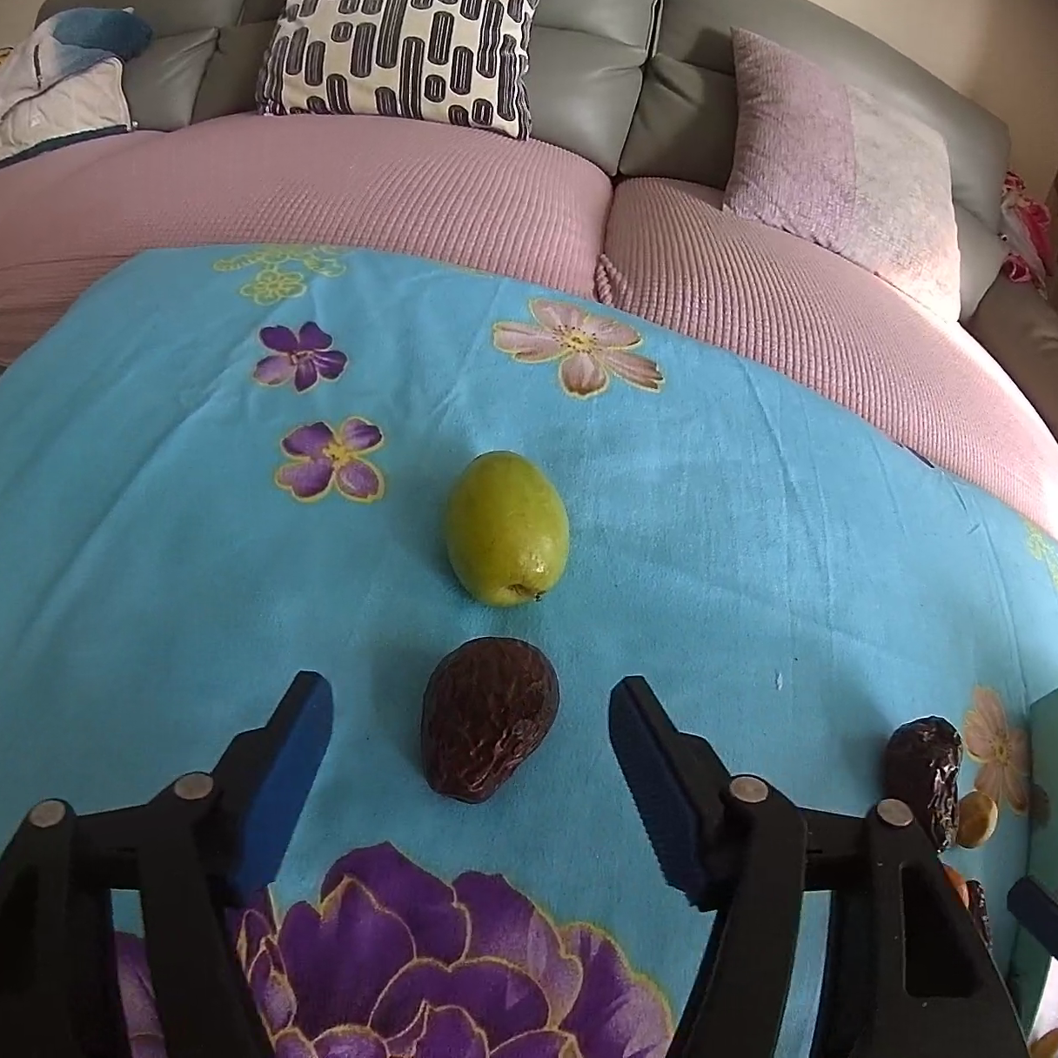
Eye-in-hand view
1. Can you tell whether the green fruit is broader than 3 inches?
No
